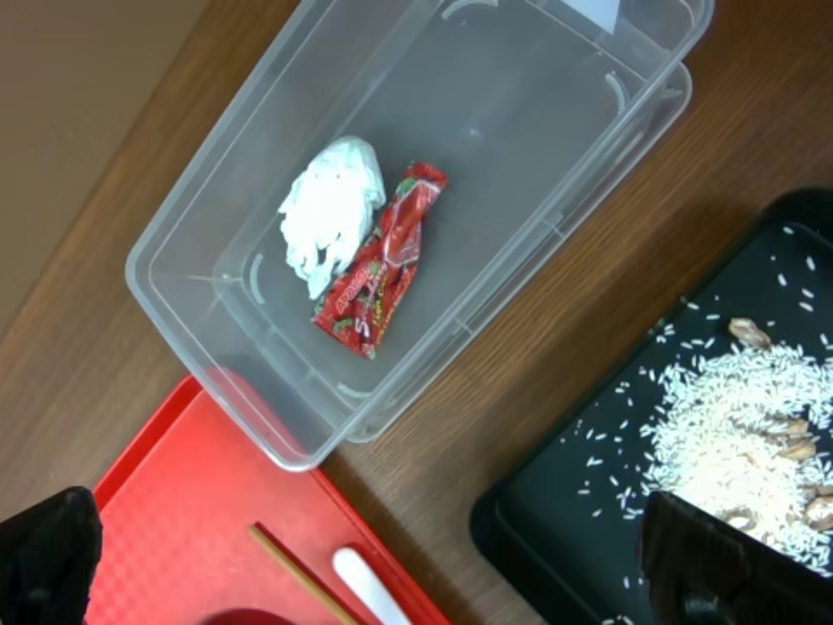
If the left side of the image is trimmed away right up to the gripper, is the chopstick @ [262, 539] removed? yes
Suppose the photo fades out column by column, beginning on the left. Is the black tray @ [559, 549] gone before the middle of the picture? no
